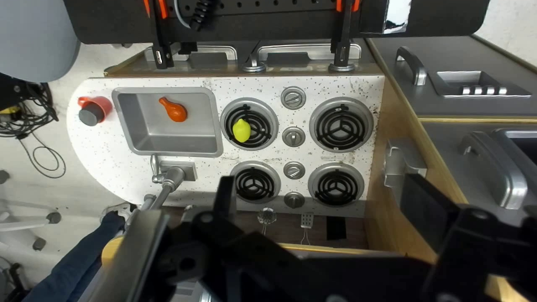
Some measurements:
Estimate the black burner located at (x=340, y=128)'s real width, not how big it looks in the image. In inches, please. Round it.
Around 4 inches, I'd say.
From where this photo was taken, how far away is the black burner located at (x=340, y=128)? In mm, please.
The black burner located at (x=340, y=128) sits about 650 millimeters away.
